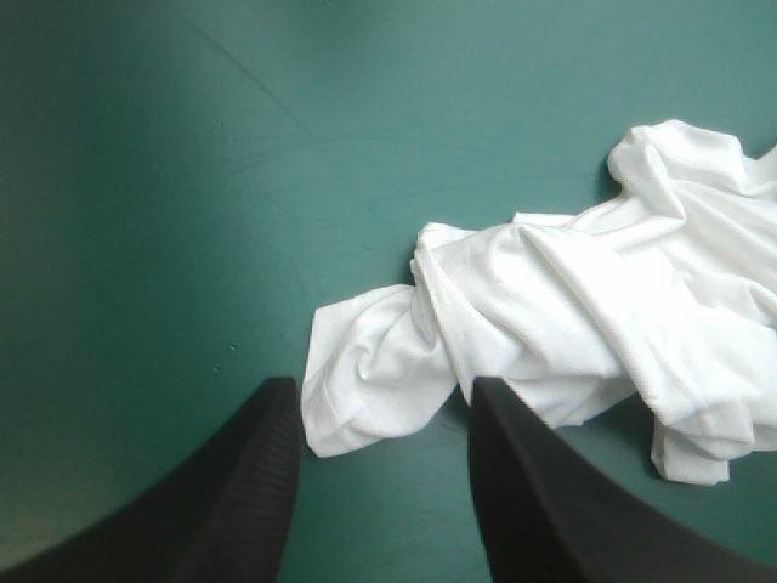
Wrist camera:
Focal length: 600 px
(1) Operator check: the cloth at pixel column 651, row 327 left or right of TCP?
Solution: right
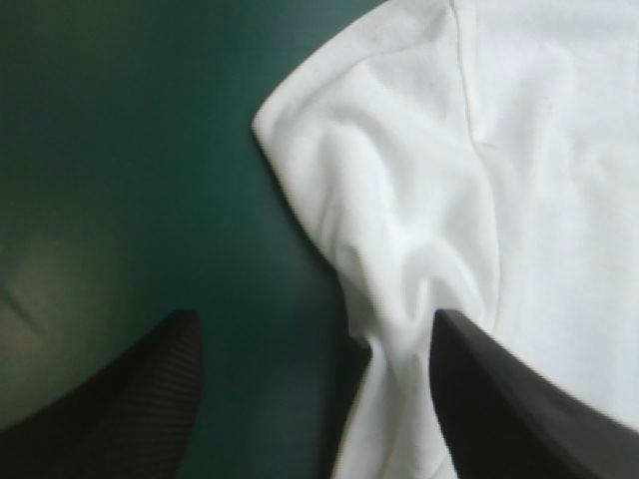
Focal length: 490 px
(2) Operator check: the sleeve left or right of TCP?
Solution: right
